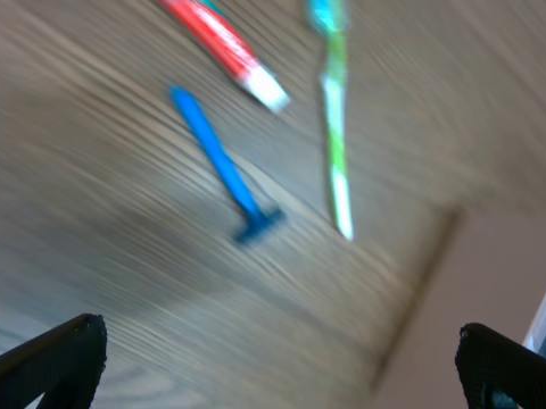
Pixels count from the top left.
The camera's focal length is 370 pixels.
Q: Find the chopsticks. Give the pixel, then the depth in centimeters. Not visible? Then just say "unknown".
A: unknown
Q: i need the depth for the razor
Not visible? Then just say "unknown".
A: 25.0 centimetres
